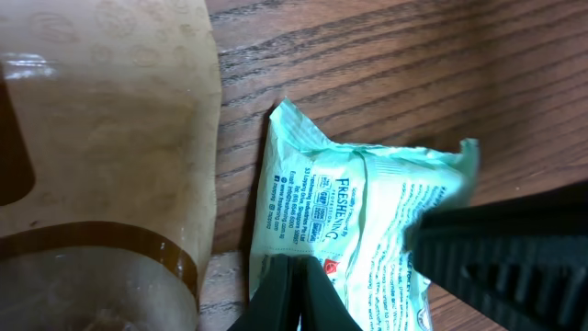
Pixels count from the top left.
If a reach ended at the teal packet at pixel (345, 193) instead of the tan Pantree pouch at pixel (111, 85), which way must the arm go to fix it, right or left? -> left
Which side of the frame should the arm head for if it wants to avoid the tan Pantree pouch at pixel (111, 85): right or left? -> right
Scanning upward from the bottom edge of the image, which of the teal packet at pixel (345, 193) or the tan Pantree pouch at pixel (111, 85) do you hit last? -> the tan Pantree pouch
If the photo is cropped starting at the lower edge, would the teal packet at pixel (345, 193) be removed before the tan Pantree pouch at pixel (111, 85)? -> yes
